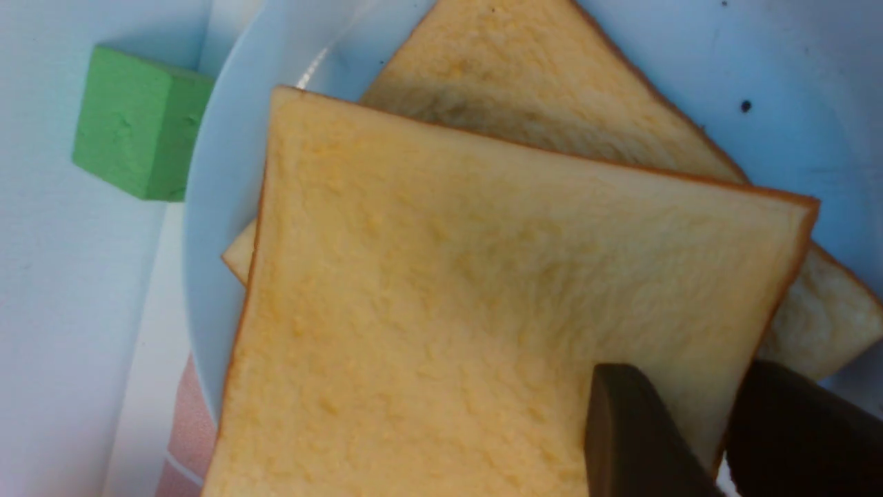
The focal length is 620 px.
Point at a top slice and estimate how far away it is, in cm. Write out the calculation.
Position in the image: (482, 290)
Edges: (247, 292), (743, 378)
Size in the image = √((743 - 247)² + (378 - 292)²) = 503 px
Real size ≈ 10.5 cm
Depth = focal length × real size / size in the image = 620 × 10.5 / 503 = 12.9 cm
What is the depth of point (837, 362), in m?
0.12
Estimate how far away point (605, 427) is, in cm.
9.9
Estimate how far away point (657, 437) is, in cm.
9.4
